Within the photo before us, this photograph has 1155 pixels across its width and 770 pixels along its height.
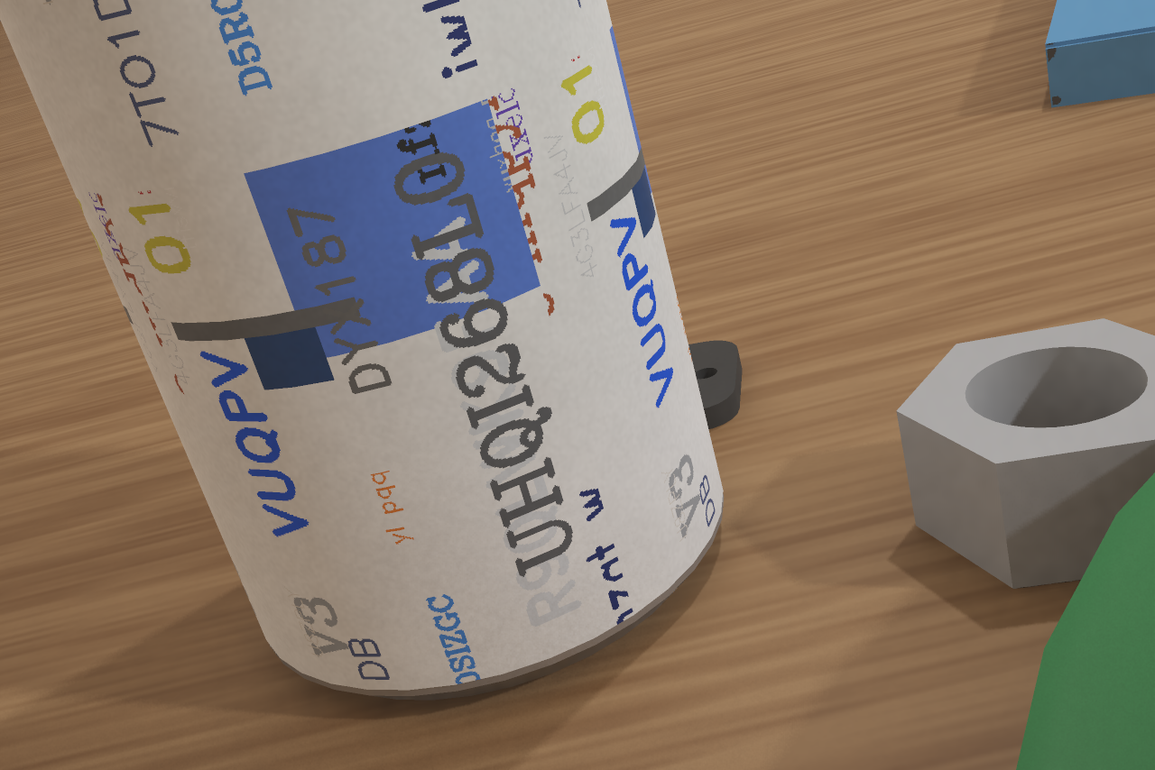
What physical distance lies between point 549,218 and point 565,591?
0.141ft

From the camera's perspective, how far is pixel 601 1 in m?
0.145

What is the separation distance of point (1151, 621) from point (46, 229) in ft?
1.497

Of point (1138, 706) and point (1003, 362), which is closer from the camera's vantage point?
point (1138, 706)

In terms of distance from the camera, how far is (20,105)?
3.006 feet

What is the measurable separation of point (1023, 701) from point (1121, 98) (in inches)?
8.32

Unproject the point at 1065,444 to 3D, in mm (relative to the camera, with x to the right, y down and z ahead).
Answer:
(53, 6, 141)

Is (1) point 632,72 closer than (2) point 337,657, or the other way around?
(2) point 337,657

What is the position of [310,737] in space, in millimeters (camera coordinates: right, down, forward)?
(-32, 43, 157)

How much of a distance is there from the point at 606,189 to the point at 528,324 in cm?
1.8

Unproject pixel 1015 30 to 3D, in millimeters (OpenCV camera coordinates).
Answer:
(130, -106, 384)

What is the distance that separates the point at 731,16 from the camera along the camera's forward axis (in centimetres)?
52.2

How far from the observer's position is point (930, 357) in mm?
206

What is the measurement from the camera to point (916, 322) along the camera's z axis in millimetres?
219

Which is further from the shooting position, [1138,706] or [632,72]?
[632,72]

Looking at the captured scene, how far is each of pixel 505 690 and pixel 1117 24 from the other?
23.2cm

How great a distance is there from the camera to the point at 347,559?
0.145 m

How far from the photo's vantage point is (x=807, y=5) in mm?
502

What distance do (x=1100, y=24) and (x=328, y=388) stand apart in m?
0.242

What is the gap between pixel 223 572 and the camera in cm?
20.1

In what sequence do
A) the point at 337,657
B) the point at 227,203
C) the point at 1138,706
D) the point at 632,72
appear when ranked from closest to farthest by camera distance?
the point at 1138,706 → the point at 227,203 → the point at 337,657 → the point at 632,72

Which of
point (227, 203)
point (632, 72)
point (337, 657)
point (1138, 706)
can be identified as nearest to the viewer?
point (1138, 706)

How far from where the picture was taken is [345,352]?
133 mm
